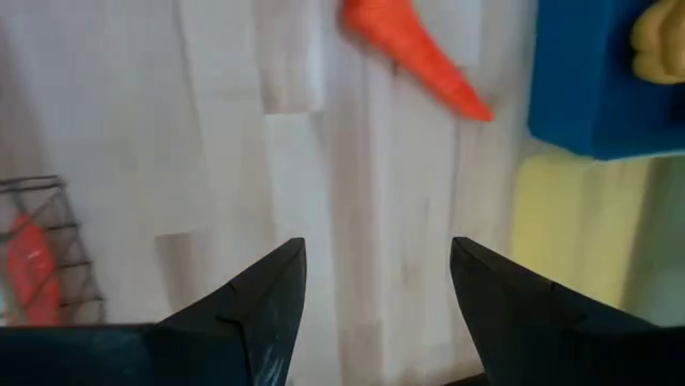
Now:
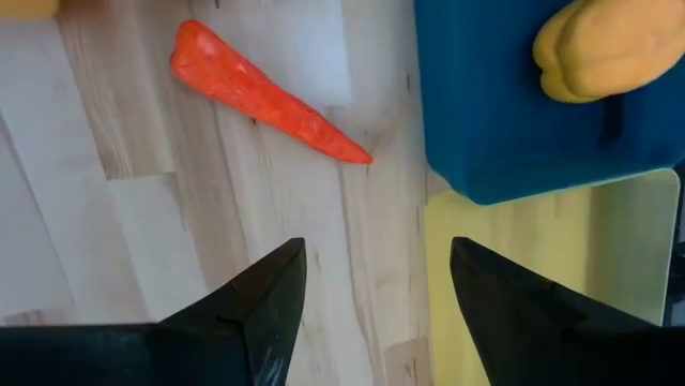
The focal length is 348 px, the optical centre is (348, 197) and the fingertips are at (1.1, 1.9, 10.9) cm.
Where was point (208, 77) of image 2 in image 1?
[384, 21]
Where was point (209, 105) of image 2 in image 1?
[360, 49]
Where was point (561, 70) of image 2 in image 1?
[661, 50]
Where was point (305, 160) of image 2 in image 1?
[430, 113]
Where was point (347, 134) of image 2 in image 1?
[474, 93]
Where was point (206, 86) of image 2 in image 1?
[380, 29]
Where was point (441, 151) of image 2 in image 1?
[550, 116]
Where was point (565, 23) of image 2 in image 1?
[670, 10]
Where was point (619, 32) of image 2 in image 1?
out of view
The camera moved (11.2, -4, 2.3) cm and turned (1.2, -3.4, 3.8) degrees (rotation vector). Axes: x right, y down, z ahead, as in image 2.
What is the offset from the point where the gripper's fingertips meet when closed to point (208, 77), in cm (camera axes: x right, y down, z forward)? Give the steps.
Match in image 1: (384, 21)
Lens distortion: small
With the camera's turn undone = (384, 21) rotated by (-1.2, 3.4, -3.8) degrees = (393, 26)
Parallax in x = 393 − 208 = 185 px
Pixels from centre = 393 − 348 = 45 px
Depth = (focal length × move right − pixels from centre × move ahead) ÷ parallax = (348 × 11.2 − 45 × 2.3) ÷ 185 = (3897.6 − 103.5) ÷ 185 = 3794.1 ÷ 185 = 20.5 cm
Right of the camera = (x − centre x) × depth ÷ focal length = (208 − 348) × 20.5 ÷ 348 = -8.2 cm
Down from the camera = (y − centre y) × depth ÷ focal length = (77 − 197) × 20.5 ÷ 348 = -7.1 cm
From the fingertips = (right, down, depth) − fingertips = (-8.2, -7.1, 20.5) − (1.1, 1.9, 10.9) = (-9.3, -9.0, 9.6) cm
If I closed now, would that point be between the fingertips? no
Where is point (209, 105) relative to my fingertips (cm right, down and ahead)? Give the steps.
Match in image 1: (360, 49)
Lens distortion: small
With the camera's turn undone = (360, 49) rotated by (-1.2, 3.4, -3.8) degrees = (371, 56)
Parallax in x = 371 − 209 = 162 px
Pixels from centre = 371 − 348 = 23 px
Depth = (focal length × move right − pixels from centre × move ahead) ÷ parallax = (348 × 11.2 − 23 × 2.3) ÷ 162 = (3897.6 − 52.9) ÷ 162 = 3844.7 ÷ 162 = 23.7 cm
Right of the camera = (x − centre x) × depth ÷ focal length = (209 − 348) × 23.7 ÷ 348 = -9.5 cm
Down from the camera = (y − centre y) × depth ÷ focal length = (105 − 197) × 23.7 ÷ 348 = -6.3 cm
From the fingertips = (right, down, depth) − fingertips = (-9.5, -6.3, 23.7) − (1.1, 1.9, 10.9) = (-10.6, -8.2, 12.8) cm
If I closed now, would that point be between the fingertips? no
